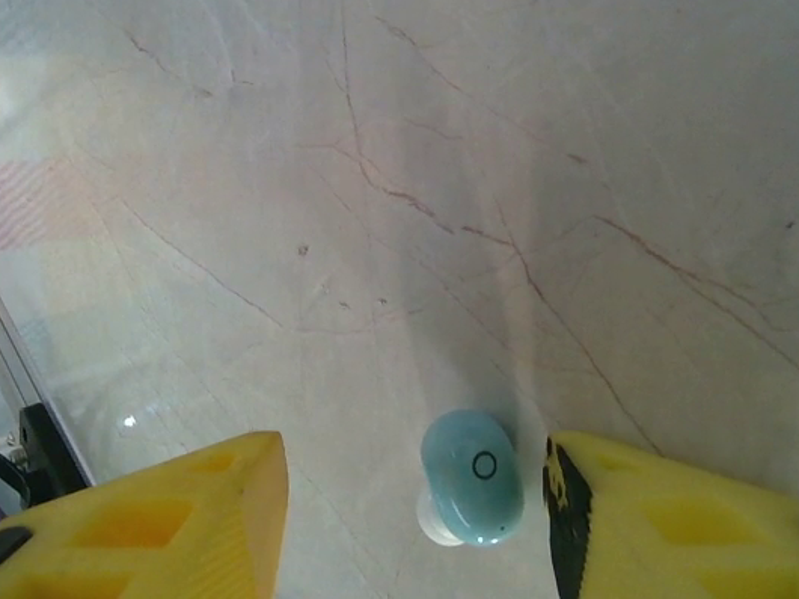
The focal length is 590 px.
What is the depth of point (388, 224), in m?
0.112
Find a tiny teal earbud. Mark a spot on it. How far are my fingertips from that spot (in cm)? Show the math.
Where the fingertips would meet: at (414, 462), depth ≈ 9.3 cm
Tiny teal earbud: at (469, 504), depth ≈ 9.4 cm
Ahead = object depth - fingertip depth = 9.4 - 9.3 = 0.1 cm
Right of the fingertips ≈ 0.9 cm
Down from the fingertips ≈ 0.7 cm
Distance = √(ahead² + right² + down²) = √(0.1² + 0.9² + 0.7²) = 1.1 cm
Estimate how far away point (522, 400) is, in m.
0.098
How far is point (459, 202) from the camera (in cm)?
9.9
